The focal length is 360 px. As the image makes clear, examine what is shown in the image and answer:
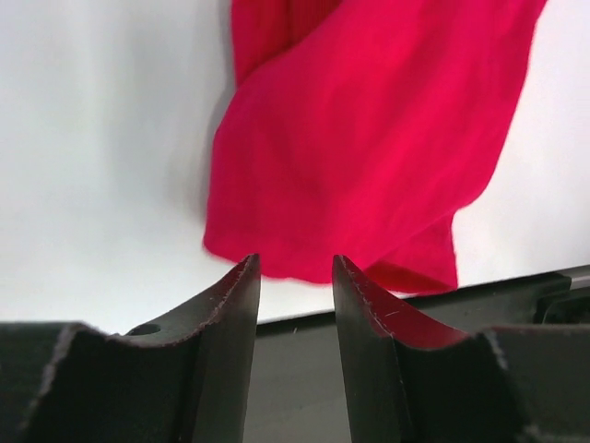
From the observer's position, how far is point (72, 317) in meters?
0.190

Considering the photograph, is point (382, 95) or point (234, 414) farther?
point (382, 95)

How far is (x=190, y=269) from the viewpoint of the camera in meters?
0.200

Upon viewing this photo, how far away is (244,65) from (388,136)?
0.074 metres

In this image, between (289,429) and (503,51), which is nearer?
(503,51)

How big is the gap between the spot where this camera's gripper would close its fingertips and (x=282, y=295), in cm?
7.7

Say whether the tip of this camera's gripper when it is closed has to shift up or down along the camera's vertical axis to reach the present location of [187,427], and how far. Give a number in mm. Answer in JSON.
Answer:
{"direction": "down", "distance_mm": 21}

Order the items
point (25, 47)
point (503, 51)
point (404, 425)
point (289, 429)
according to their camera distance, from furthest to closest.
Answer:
point (289, 429) → point (503, 51) → point (25, 47) → point (404, 425)

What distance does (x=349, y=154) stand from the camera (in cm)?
16.4

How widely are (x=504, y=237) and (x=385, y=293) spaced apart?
0.201 m

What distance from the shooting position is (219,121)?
180mm

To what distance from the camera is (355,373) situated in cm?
9.6

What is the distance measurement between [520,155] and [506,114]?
7.6 cm

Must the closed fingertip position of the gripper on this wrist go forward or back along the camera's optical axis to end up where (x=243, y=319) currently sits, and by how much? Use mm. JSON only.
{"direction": "back", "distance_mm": 43}

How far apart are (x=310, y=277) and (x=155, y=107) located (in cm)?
11.2

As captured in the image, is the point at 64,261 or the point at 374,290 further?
the point at 64,261

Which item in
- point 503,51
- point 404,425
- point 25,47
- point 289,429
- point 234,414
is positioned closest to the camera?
point 404,425

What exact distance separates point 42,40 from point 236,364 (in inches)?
6.13

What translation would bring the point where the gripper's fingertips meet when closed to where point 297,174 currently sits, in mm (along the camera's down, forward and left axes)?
(-39, 16, 0)

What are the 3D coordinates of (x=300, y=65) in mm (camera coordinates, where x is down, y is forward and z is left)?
(-67, 152, 0)

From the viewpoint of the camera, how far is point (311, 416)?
25.5 cm

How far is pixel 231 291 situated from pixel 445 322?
21.4 cm

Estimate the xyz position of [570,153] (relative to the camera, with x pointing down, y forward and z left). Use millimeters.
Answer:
(-50, 253, -192)

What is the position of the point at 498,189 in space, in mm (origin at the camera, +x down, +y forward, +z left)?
(-23, 244, -136)

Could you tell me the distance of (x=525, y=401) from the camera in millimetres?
30

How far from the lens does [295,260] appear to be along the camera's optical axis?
18.1 centimetres

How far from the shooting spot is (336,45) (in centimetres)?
14.9
